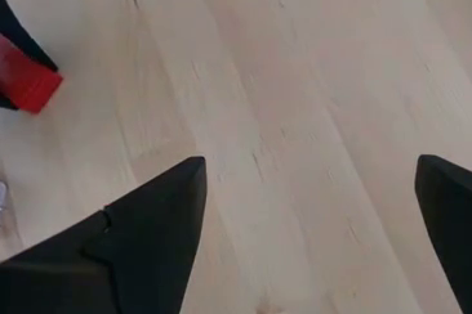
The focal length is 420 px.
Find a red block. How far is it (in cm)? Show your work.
Pixel: (25, 80)
Edges: (3, 91), (27, 57)
Size in the image = √((27 − 3)² + (91 − 57)²) = 42 px
Real size ≈ 3.0 cm
Depth = focal length × real size / size in the image = 420 × 3.0 / 42 = 30.0 cm
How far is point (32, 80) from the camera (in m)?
0.297
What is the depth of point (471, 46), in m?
0.275
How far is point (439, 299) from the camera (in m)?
0.245
